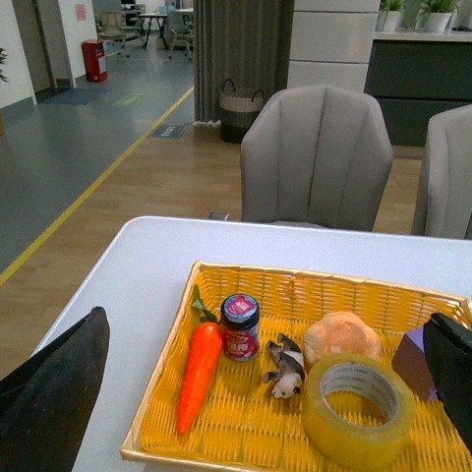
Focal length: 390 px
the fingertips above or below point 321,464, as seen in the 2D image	above
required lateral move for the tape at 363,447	right
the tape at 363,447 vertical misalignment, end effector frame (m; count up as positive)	-0.276
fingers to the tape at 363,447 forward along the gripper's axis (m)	0.139
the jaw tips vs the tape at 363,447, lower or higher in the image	higher
